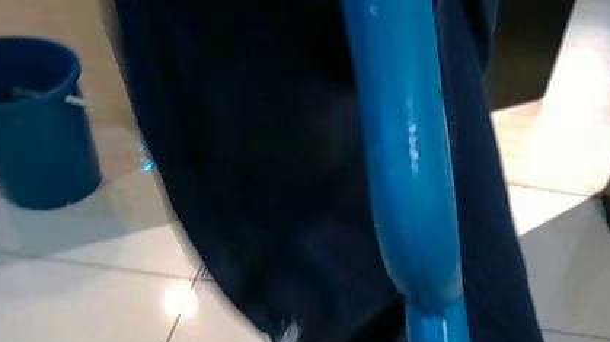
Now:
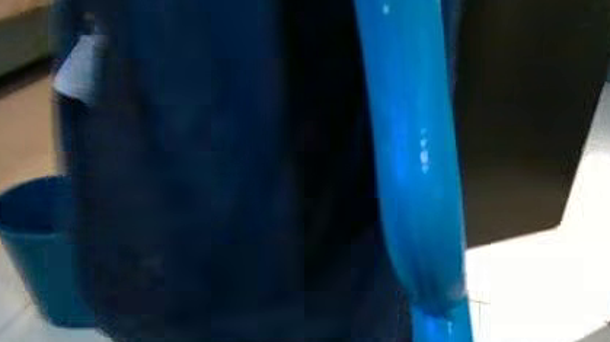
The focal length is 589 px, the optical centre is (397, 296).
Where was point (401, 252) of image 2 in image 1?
on the gripper
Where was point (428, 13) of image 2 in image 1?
on the gripper
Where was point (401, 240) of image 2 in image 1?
on the gripper
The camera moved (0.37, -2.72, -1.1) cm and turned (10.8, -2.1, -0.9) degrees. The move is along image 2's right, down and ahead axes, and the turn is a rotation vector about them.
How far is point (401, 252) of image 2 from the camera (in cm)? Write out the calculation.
Match in image 1: it moves with the camera, so can't triangulate
Depth by eye ~ 6.3 cm
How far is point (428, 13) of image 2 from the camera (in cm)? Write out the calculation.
Match in image 1: it moves with the camera, so can't triangulate
Depth by eye ~ 6.2 cm
